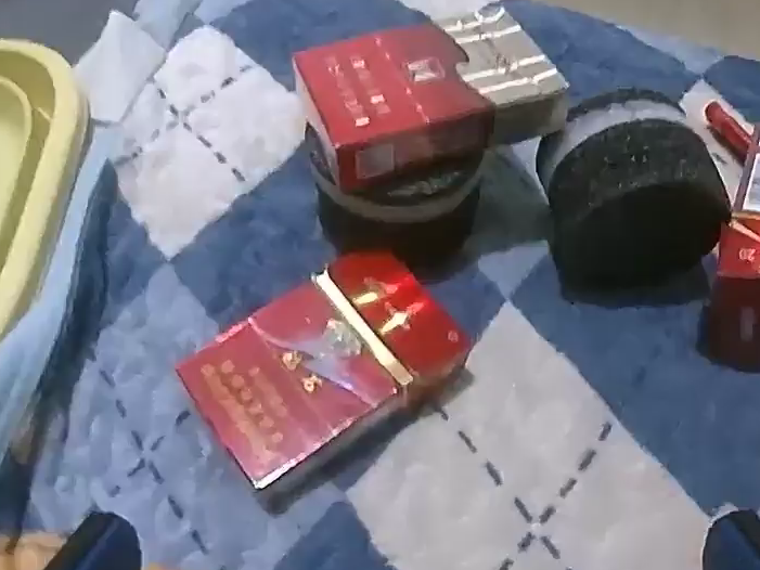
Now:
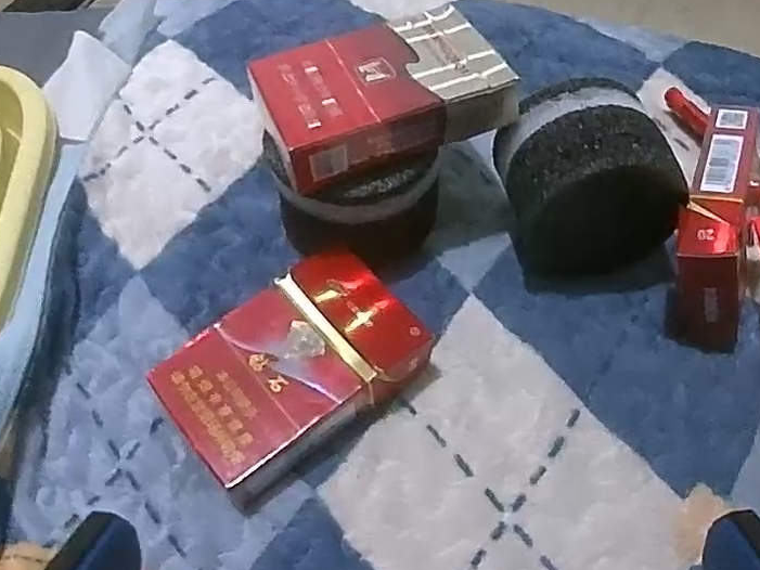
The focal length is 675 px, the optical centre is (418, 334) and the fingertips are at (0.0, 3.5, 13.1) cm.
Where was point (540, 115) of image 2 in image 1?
[587, 124]
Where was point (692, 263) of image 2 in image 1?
[732, 283]
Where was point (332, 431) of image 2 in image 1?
[364, 433]
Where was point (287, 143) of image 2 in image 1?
[333, 139]
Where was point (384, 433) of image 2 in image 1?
[415, 437]
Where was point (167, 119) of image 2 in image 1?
[202, 106]
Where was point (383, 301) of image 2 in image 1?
[420, 303]
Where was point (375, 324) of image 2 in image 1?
[412, 327]
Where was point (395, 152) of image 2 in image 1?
[441, 153]
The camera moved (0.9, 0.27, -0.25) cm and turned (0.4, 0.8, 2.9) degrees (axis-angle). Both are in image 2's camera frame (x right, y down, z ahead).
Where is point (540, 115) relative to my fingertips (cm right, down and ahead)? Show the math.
Match in image 1: (587, 124)
Lens distortion: too large to triangulate
Estimated depth ≈ 22.7 cm
Right of the camera ≈ 4.3 cm
Down from the camera ≈ -7.8 cm
From the fingertips = (right, down, depth) - fingertips = (4.3, -7.8, 22.7) - (0.0, 3.5, 13.1) = (4.3, -11.3, 9.6) cm
Would closing now pinch that exact spot? no
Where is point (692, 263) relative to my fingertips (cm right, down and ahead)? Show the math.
Match in image 1: (732, 283)
Lens distortion: too large to triangulate
Estimated depth ≈ 21.4 cm
Right of the camera ≈ 9.3 cm
Down from the camera ≈ -2.4 cm
From the fingertips = (right, down, depth) - fingertips = (9.3, -2.4, 21.4) - (0.0, 3.5, 13.1) = (9.3, -5.9, 8.3) cm
Would closing now pinch that exact spot? no
